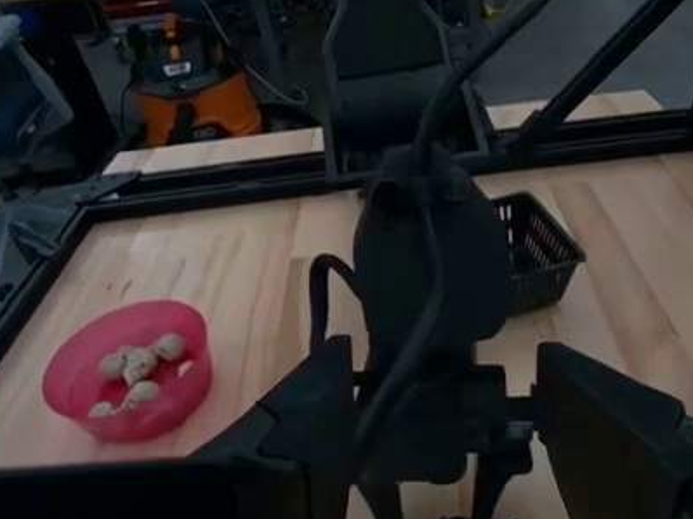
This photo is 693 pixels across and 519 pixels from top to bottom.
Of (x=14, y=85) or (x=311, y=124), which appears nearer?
(x=14, y=85)

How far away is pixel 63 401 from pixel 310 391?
41.0cm

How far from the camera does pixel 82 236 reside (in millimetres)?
678

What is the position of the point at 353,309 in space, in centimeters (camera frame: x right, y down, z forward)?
(0.8, 4.4, 50.0)

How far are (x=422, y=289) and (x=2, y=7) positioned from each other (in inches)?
107.98

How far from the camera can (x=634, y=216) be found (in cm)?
53.3

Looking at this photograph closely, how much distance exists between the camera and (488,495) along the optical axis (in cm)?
28.6

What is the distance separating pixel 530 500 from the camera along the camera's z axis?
32.9cm

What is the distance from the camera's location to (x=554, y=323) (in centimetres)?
44.0

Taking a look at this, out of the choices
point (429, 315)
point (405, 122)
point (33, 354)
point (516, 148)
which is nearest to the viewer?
point (429, 315)

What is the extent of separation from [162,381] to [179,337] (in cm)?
3.7

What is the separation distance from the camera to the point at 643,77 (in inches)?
98.85

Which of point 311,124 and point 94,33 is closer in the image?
point 311,124

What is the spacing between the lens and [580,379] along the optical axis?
86mm

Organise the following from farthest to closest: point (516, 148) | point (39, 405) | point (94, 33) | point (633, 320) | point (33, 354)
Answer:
point (94, 33) > point (516, 148) > point (33, 354) > point (39, 405) > point (633, 320)

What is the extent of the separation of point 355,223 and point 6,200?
2.323 m

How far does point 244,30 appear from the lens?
127.72 inches

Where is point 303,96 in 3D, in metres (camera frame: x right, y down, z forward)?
(-0.210, -0.829, 2.937)

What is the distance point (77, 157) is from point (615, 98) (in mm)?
2481

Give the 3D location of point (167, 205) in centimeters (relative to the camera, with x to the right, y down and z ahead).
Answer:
(-20.4, -6.2, 68.8)

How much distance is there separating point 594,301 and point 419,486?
0.220 metres

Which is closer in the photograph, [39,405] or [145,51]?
[39,405]

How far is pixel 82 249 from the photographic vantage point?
2.166 feet
